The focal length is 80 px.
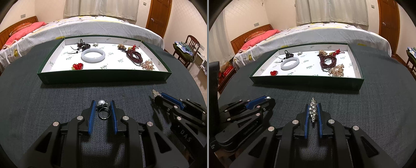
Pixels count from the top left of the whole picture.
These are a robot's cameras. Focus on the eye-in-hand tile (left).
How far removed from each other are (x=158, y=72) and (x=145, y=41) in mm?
497

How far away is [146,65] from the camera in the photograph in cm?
19.8

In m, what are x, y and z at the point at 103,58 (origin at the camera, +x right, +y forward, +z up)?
(0.002, 0.214, 0.068)

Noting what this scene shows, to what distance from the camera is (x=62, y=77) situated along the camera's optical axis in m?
0.136

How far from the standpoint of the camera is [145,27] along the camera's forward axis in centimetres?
152.2

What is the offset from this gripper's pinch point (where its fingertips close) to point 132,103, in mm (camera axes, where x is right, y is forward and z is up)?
(53, 5, -1)

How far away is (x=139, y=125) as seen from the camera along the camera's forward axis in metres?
0.069

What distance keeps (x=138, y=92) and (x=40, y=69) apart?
0.215 m

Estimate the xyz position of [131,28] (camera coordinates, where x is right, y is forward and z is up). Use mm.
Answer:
(195, 429, 383)

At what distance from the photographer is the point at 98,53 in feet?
0.768

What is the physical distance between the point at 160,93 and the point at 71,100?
0.193 m

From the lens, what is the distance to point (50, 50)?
25.2cm

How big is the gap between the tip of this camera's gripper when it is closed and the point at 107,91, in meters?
0.029

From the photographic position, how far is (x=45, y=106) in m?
0.114

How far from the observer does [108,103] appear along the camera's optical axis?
0.426 feet

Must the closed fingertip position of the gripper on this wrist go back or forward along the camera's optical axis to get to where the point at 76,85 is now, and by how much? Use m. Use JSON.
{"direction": "forward", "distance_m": 0.021}

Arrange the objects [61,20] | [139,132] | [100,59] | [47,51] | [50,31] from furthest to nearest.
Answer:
[61,20], [50,31], [47,51], [100,59], [139,132]

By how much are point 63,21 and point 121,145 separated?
122.2 cm

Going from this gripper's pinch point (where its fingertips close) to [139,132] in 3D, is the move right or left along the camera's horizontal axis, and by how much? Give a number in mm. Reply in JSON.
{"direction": "right", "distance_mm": 37}

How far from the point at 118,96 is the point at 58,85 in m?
0.121

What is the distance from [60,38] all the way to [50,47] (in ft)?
0.704

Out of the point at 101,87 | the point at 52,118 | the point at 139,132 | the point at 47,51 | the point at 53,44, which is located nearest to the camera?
the point at 139,132

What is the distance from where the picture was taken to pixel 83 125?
2.71 inches

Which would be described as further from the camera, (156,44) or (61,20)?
(61,20)

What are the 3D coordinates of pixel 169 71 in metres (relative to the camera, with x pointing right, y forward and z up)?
(0.187, 0.167, 0.035)

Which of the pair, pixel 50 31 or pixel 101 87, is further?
pixel 50 31
